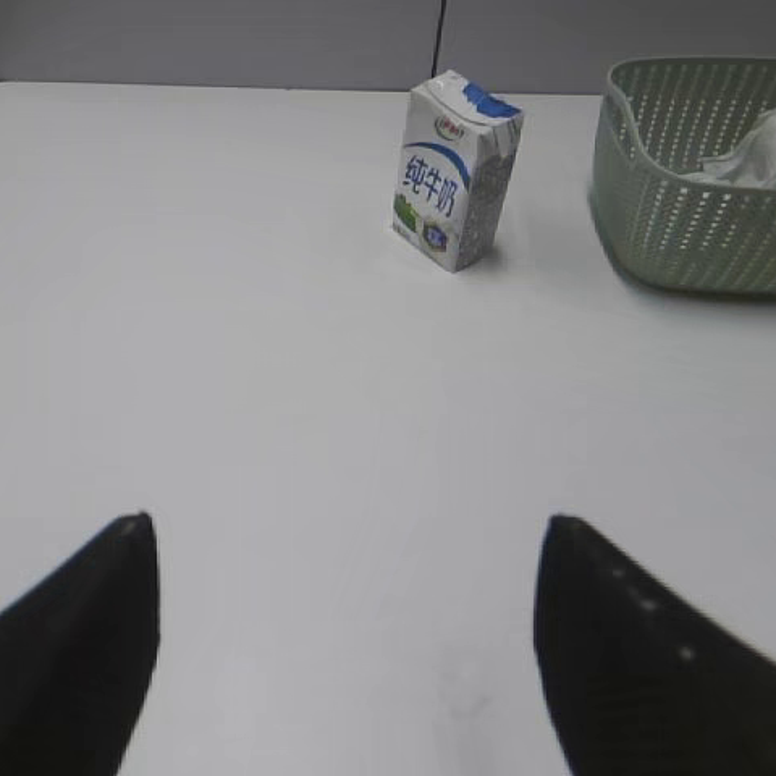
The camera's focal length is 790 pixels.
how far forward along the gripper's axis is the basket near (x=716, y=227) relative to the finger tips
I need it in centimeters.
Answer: 36.4
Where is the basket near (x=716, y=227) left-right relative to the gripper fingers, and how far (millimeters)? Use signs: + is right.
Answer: 219
